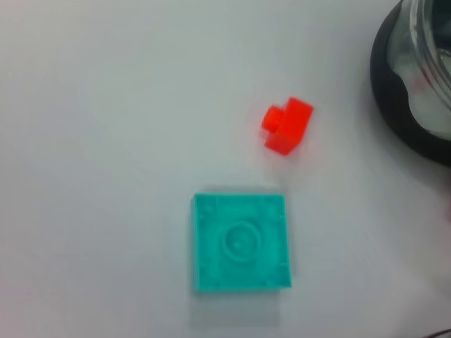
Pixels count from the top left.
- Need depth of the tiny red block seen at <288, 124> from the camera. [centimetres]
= 21.6
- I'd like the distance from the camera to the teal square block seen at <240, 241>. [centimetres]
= 20.6
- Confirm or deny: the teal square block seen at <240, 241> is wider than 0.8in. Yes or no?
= yes
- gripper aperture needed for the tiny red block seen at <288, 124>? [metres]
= 0.016
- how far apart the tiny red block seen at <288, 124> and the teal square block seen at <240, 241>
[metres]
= 0.045
